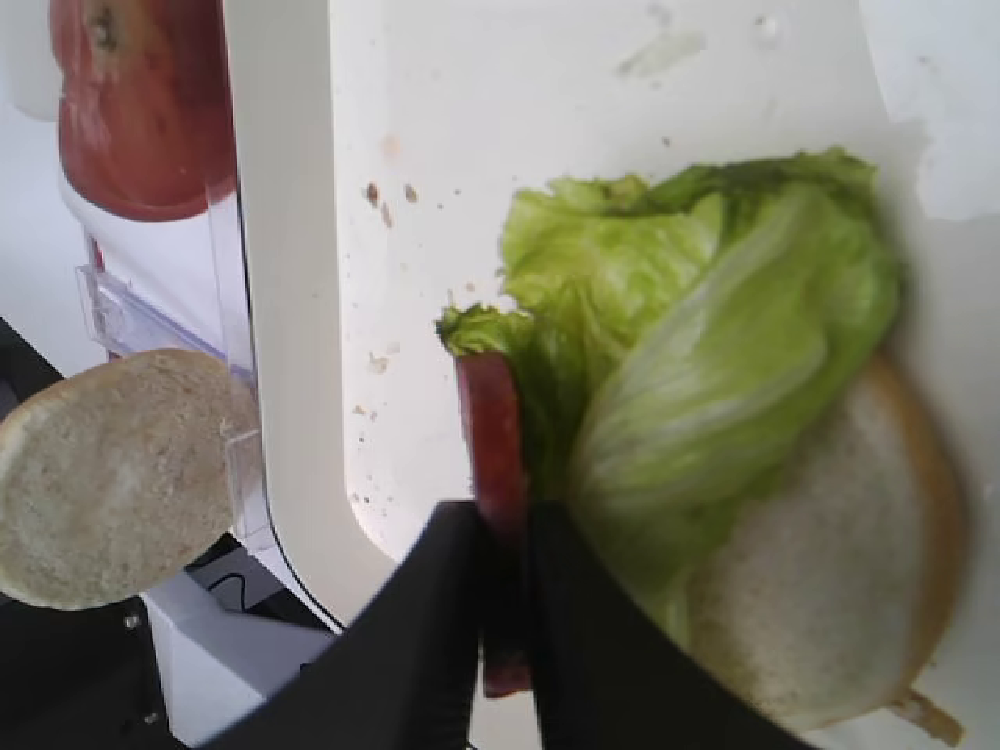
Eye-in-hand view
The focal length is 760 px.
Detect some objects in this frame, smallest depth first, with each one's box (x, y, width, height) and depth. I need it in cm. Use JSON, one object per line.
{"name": "green lettuce leaf", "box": [439, 150, 459, 492], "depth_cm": 10.9}
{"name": "red tomato", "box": [456, 353, 71, 194], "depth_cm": 11.0}
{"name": "bread bun", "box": [691, 356, 275, 375], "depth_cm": 12.6}
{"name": "red tomato", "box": [50, 0, 186, 220], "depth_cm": 18.4}
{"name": "clear plastic container", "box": [48, 0, 227, 550], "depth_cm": 18.6}
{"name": "white tray", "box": [227, 0, 773, 750], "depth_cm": 19.1}
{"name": "bread bun", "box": [0, 350, 256, 259], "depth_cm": 24.3}

